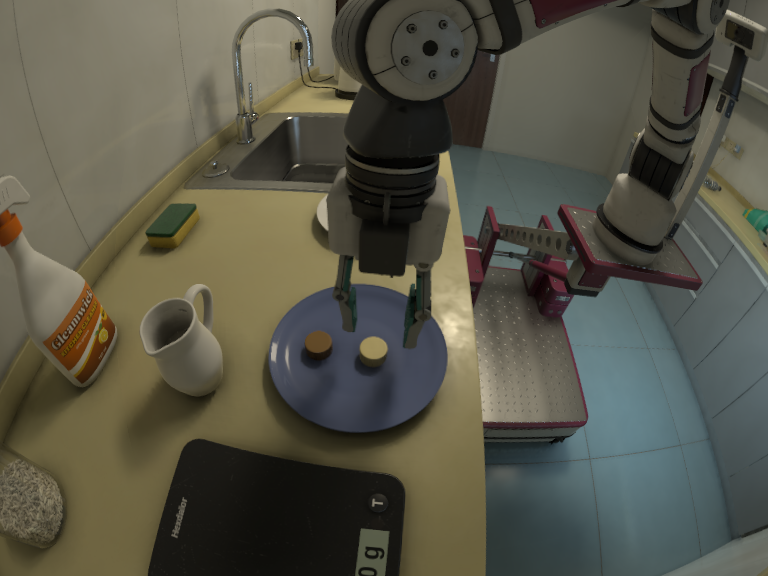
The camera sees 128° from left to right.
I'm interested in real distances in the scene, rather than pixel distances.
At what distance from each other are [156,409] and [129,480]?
90 millimetres

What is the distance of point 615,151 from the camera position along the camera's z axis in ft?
9.696

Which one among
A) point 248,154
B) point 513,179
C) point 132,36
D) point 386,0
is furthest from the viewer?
point 513,179

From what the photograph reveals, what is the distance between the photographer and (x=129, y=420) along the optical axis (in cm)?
29.6

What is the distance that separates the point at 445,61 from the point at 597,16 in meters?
3.613

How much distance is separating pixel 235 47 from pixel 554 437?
1.560m

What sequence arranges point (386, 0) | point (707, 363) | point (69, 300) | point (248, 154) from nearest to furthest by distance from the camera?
1. point (386, 0)
2. point (69, 300)
3. point (248, 154)
4. point (707, 363)

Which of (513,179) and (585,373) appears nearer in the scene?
(585,373)

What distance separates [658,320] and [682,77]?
204.1cm

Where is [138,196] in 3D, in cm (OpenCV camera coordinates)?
(-48.1, -17.9, 53.7)

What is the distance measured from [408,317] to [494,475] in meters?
1.106

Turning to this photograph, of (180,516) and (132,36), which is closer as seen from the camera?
(180,516)

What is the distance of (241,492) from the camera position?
252 millimetres

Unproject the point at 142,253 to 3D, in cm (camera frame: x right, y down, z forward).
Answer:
(-42.1, -6.0, 49.5)

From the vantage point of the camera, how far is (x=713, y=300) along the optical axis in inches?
47.66

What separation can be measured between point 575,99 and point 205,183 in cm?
346.5

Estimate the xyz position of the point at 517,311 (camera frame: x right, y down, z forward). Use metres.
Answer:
(0.558, 0.098, 1.360)

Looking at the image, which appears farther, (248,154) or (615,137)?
(615,137)

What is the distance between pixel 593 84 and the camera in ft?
8.283

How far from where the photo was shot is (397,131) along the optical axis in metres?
0.175

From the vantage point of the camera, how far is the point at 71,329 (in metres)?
0.278

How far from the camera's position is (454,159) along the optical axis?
117.05 inches

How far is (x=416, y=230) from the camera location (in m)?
0.230
